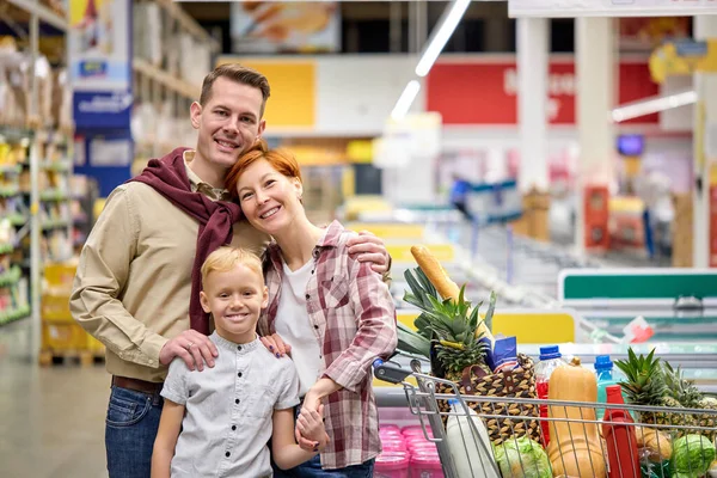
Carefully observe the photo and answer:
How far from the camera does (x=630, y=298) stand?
5402 millimetres

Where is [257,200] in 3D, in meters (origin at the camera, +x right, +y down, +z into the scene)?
(-0.22, -0.09, 2.23)

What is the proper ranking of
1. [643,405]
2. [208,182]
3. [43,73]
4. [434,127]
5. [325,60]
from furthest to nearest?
[325,60] > [434,127] > [43,73] > [208,182] > [643,405]

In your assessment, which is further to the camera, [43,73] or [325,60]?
[325,60]

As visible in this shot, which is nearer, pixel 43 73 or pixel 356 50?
pixel 43 73

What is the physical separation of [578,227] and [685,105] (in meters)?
11.8

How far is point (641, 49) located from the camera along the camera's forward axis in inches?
1084

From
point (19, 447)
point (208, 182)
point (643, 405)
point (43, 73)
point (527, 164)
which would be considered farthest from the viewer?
point (527, 164)

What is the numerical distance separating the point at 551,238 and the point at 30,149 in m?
17.5

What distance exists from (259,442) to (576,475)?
0.68 metres

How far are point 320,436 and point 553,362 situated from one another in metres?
0.56

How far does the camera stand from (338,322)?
2.21 metres

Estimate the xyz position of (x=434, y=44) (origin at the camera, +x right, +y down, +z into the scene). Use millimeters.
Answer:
(558, -1428, 7426)

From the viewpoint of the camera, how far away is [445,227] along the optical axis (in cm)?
1623

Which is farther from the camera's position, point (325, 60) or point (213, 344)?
point (325, 60)

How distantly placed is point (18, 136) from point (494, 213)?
5.65 meters

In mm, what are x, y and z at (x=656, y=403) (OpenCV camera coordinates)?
(621, 342, 2102)

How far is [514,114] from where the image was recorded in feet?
85.1

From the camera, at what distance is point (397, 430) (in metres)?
3.09

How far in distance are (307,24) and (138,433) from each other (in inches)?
703

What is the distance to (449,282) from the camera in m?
2.32

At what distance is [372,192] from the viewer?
28.3 meters

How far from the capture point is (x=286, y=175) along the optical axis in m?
2.28
